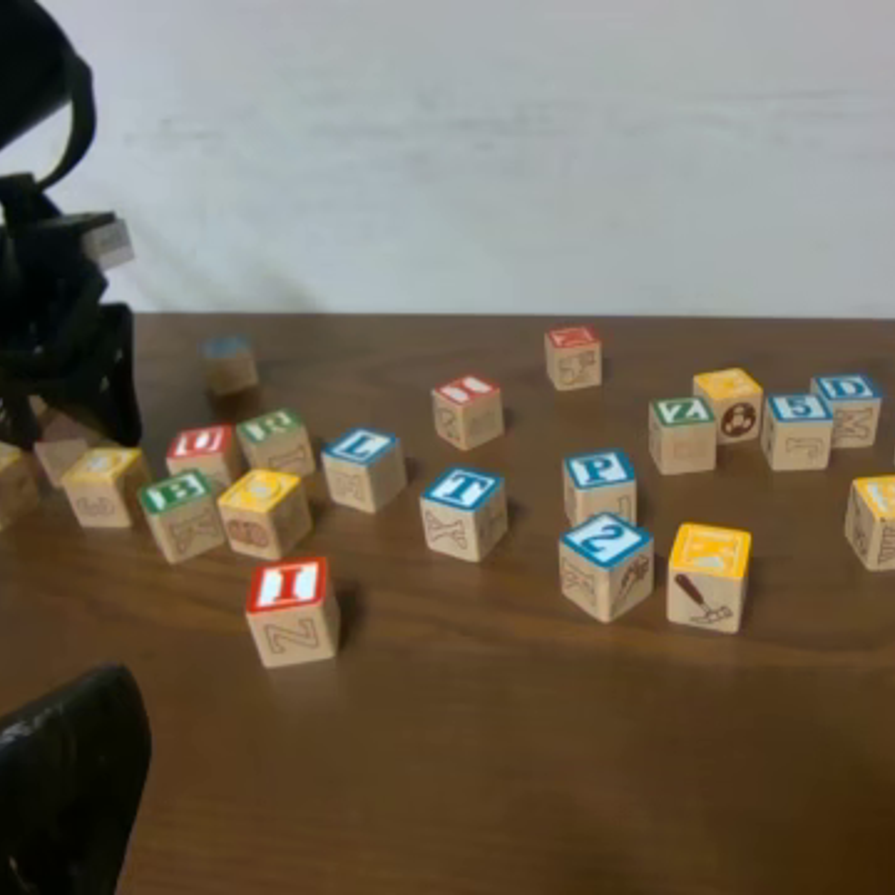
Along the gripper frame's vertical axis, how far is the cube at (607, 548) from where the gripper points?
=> 0.107 m down
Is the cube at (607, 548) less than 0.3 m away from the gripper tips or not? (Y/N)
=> Y
